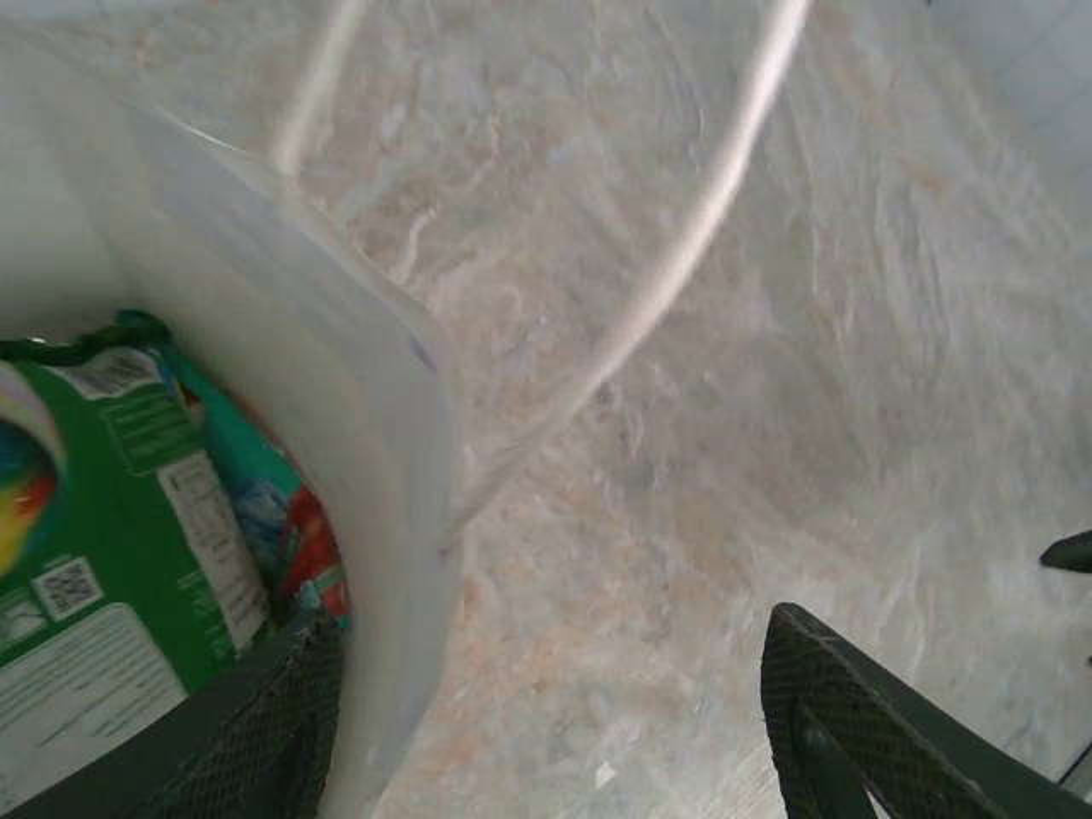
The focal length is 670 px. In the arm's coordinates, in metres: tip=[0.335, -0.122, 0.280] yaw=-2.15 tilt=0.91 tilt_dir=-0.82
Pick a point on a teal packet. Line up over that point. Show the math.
Teal packet: at (256, 495)
Where the gripper would land: (393, 678)
Offset right in the picture ≈ -0.063 m
Offset up in the picture ≈ 0.059 m
Picture right, in the arm's axes = (cos(yaw), sin(yaw)) = (cos(-2.15), sin(-2.15)) = (-0.547, -0.837)
Picture up, in the arm's axes = (-sin(yaw), cos(yaw)) = (0.837, -0.547)
Move = offset right · picture right + offset up · picture up = -0.063 · (-0.547, -0.837) + 0.059 · (0.837, -0.547) = (0.084, 0.020) m
Goal = tip + move = (0.335, -0.122) + (0.084, 0.020) = (0.419, -0.102) m
Distance to move = √(0.084² + 0.020²) = 0.086 m
Lined up already (within 0.02 m)? 0.086 ≥ 0.02, so no
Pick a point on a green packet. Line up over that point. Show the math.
Green packet: at (86, 563)
Where the gripper would land: (393, 678)
Offset right in the picture ≈ -0.094 m
Offset up in the picture ≈ 0.025 m
Picture right, in the arm's axes = (cos(yaw), sin(yaw)) = (cos(-2.15), sin(-2.15)) = (-0.547, -0.837)
Picture up, in the arm's axes = (-sin(yaw), cos(yaw)) = (0.837, -0.547)
Move = offset right · picture right + offset up · picture up = -0.094 · (-0.547, -0.837) + 0.025 · (0.837, -0.547) = (0.072, 0.065) m
Goal = tip + move = (0.335, -0.122) + (0.072, 0.065) = (0.407, -0.057) m
Distance to move = √(0.072² + 0.065²) = 0.097 m
Lined up already (within 0.02 m)? 0.097 ≥ 0.02, so no
